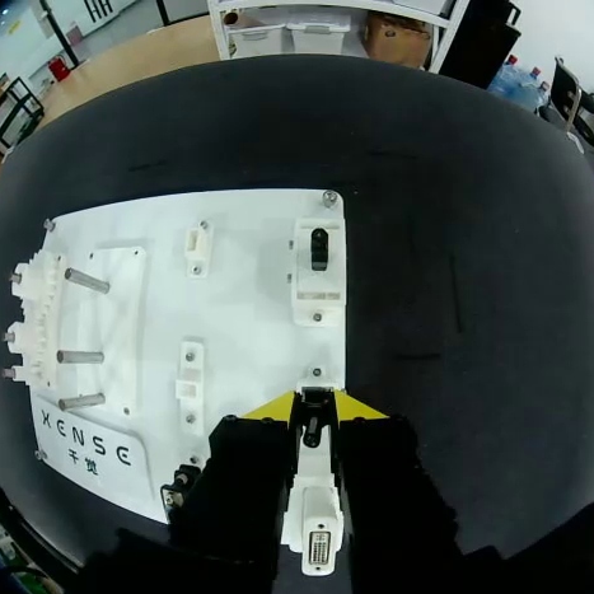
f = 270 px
[INFO] the white block at (318, 290) physical width: 2.7 centimeters
[INFO] the white block at (318, 290) observed depth: 14.1 centimeters
[INFO] object length the white block at (318, 290): 6.3 centimeters
